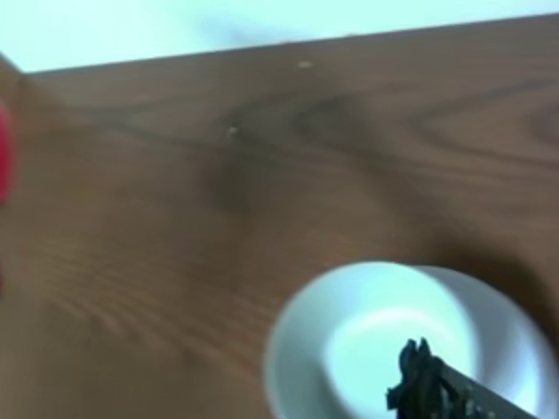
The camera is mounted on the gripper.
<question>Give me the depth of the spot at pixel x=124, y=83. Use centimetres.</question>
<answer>80.0</answer>
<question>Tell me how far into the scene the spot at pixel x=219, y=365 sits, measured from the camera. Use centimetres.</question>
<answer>50.2</answer>
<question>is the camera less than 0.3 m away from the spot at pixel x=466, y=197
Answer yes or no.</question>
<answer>No</answer>
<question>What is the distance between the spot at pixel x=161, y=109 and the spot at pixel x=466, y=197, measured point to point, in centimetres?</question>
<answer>38.5</answer>
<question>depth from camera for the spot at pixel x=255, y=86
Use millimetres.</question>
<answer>662</answer>
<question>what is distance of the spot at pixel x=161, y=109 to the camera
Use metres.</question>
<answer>0.727</answer>
